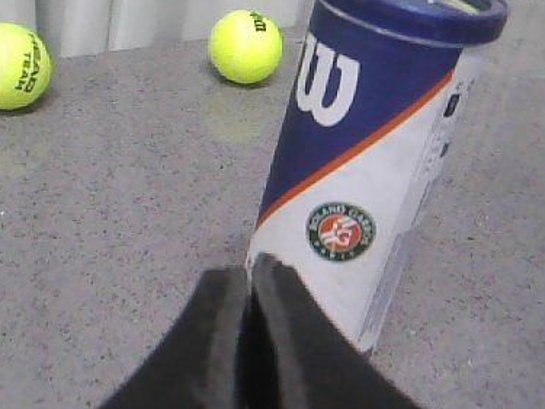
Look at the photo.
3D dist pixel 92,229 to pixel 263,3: 39.9 centimetres
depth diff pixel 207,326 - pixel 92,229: -35.2 centimetres
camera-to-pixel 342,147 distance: 27.8 centimetres
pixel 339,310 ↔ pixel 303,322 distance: 22.0 centimetres
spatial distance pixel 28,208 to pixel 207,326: 38.8 centimetres
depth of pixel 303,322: 10.0 centimetres
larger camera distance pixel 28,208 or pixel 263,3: Pixel 263,3
